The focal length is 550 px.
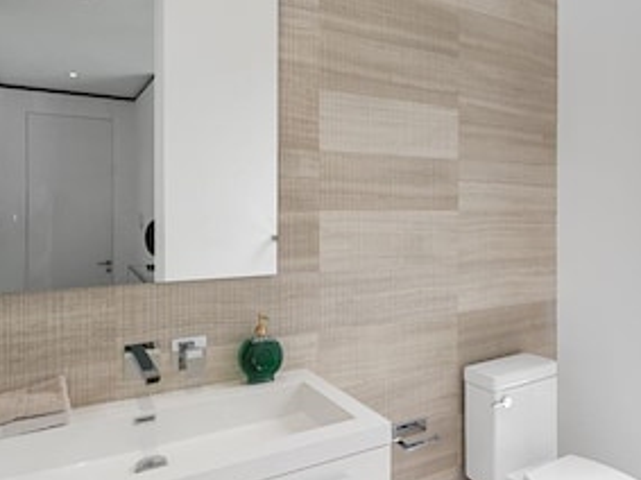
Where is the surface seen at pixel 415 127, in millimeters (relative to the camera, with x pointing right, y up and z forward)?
(329, 379, 1798)

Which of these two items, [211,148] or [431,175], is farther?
[431,175]

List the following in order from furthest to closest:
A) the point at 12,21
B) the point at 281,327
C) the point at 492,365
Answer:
1. the point at 492,365
2. the point at 281,327
3. the point at 12,21

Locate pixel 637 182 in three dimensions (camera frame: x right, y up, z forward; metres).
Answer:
(1.12, 0.21, 1.83)

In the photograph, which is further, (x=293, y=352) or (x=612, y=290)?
(x=612, y=290)

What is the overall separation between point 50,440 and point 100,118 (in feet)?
2.48

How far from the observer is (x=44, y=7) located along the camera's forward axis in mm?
1329

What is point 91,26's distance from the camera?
1.37 m

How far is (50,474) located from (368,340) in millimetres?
911

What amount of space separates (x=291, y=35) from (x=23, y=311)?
39.7 inches

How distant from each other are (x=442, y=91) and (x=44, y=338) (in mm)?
1398

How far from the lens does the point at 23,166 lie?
1322mm

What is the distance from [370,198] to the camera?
173 cm

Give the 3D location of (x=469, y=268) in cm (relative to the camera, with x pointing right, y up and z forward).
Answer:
(55, -10, 194)

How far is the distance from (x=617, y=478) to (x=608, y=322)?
544 millimetres

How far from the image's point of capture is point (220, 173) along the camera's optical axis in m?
1.51

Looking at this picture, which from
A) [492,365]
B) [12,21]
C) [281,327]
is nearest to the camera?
[12,21]

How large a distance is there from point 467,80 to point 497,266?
689mm

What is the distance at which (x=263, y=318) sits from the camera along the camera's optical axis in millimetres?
1576

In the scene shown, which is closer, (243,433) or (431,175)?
(243,433)

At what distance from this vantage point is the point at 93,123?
1396 millimetres

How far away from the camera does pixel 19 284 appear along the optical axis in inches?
51.5

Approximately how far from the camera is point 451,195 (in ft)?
6.19
